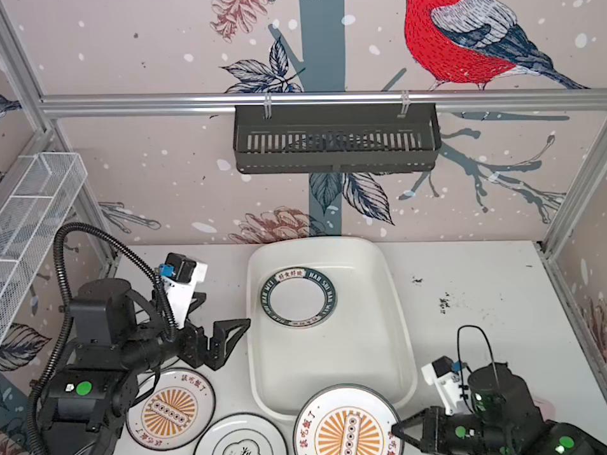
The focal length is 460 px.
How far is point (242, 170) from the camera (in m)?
0.93
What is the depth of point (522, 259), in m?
1.21
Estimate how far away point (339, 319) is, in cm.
108.1
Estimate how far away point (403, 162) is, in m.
0.93
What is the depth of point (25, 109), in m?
0.93
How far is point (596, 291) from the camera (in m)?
1.08
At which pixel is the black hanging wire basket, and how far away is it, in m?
(404, 136), 0.961 m
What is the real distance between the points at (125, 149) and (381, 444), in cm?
84.1
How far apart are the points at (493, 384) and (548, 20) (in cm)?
70.2
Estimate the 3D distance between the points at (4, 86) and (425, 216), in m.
0.97
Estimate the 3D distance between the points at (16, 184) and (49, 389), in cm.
54.2
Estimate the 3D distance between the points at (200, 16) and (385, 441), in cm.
82.7
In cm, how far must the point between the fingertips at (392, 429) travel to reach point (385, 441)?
2.2
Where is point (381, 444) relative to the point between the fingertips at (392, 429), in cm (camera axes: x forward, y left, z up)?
-0.6, 1.9, -2.2
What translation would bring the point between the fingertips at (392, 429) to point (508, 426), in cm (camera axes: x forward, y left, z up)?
-17.2, -11.2, 5.7
